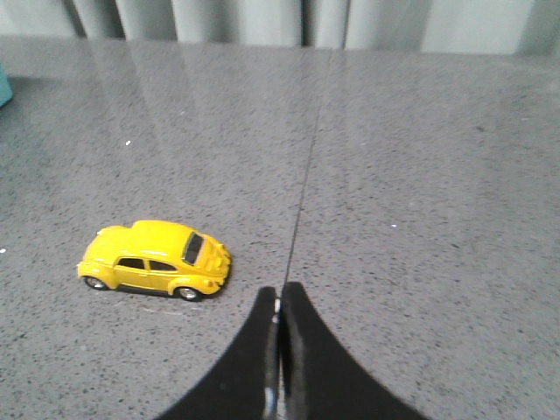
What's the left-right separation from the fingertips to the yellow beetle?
left: 8.6 cm

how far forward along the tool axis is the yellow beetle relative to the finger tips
around 15.6 cm

